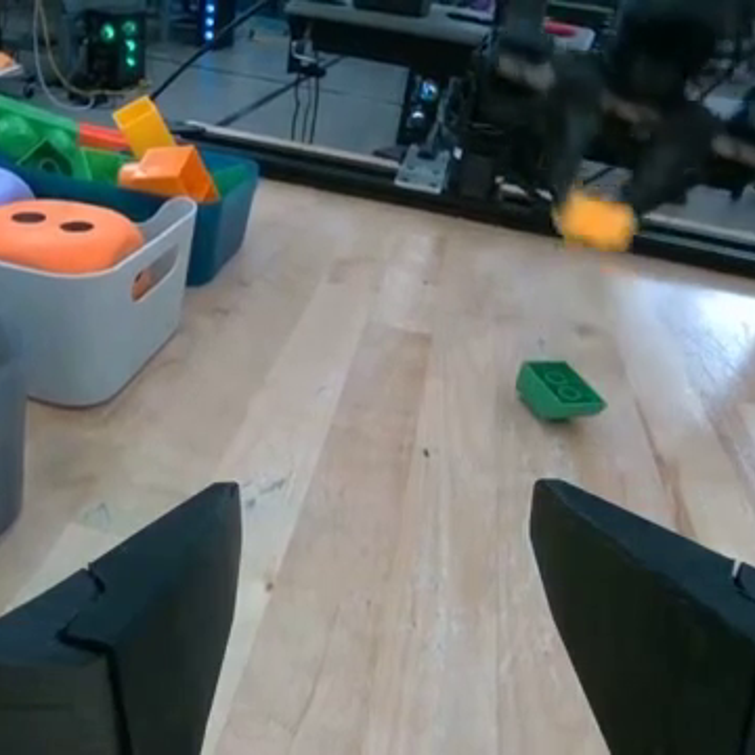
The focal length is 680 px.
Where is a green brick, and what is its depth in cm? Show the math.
Pixel: (558, 397)
Endpoints: (525, 363), (578, 417)
Size in pixels = sqrt((578 - 525)^2 + (417 - 363)^2) = 76 px
Real size: about 4.7 cm
Depth = focal length * real size / size in pixels = 680 * 4.7 / 76 = 42.1 cm
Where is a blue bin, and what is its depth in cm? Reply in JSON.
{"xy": [223, 217], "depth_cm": 49.8}
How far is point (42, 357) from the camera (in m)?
0.354
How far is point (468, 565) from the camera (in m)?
0.318
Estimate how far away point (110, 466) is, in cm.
34.0
